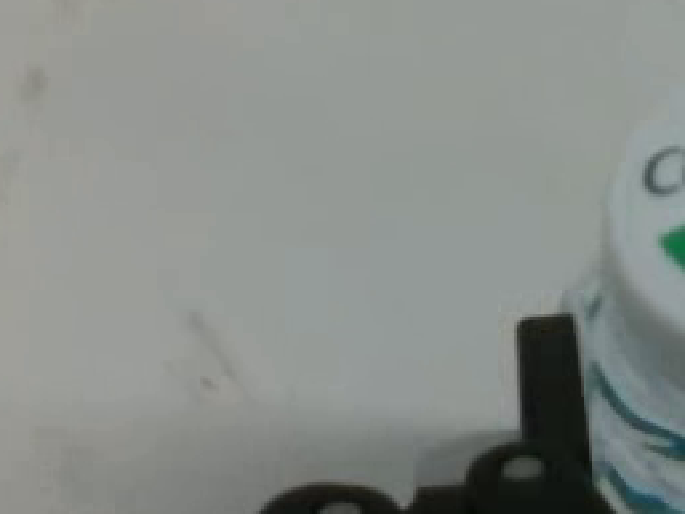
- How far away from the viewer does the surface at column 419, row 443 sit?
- 0.374 meters
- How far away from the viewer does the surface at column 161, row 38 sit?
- 0.433 meters
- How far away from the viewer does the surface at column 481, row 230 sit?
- 0.397 meters
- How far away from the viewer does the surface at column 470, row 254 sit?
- 0.394 meters
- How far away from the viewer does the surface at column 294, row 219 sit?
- 0.404 meters
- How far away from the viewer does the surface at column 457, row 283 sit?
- 0.391 meters
